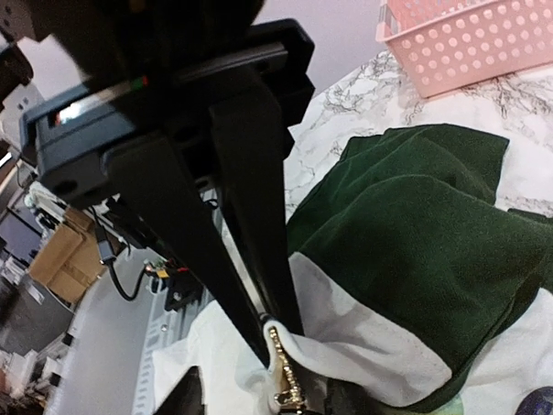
In the gripper frame, what is the left/right and up/down move toward the pink basket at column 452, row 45? No need to be exact. Answer: right 180 mm, up 141 mm
how far in front of the tool tip is the pink basket, along the approach
No need to be exact. Answer: 209 mm
